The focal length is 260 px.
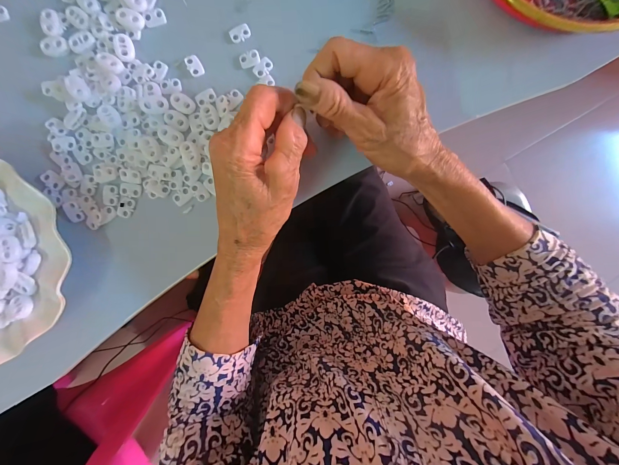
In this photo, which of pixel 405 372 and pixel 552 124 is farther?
pixel 552 124

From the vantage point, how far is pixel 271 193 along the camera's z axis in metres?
0.178

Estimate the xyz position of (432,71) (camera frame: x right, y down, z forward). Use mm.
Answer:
(113, -148, 241)

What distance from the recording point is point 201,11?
231 millimetres

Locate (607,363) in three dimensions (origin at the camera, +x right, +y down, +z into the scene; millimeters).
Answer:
(226, 99, 198)

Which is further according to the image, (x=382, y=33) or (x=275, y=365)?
(x=275, y=365)

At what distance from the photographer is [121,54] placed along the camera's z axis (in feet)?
0.740

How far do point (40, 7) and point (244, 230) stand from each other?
0.271 metres

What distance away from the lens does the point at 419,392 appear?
0.740 feet

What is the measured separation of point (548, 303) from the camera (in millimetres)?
226

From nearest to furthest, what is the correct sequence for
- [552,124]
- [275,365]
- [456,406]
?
[456,406], [275,365], [552,124]

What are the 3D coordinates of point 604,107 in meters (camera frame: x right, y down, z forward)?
(1.368, -0.579, 1.212)

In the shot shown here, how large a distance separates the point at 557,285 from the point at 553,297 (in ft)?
0.039

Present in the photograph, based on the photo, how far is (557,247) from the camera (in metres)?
0.220

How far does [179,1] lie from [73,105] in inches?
5.08

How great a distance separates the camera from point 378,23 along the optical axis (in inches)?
9.27

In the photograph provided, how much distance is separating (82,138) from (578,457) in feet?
1.442

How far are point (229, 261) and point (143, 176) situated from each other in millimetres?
120

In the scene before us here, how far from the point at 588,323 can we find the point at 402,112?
9.24 inches

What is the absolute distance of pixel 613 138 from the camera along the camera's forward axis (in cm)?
126.0

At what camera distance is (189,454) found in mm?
219

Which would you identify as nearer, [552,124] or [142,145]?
[142,145]

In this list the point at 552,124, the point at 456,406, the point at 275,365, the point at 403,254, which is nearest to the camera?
the point at 456,406
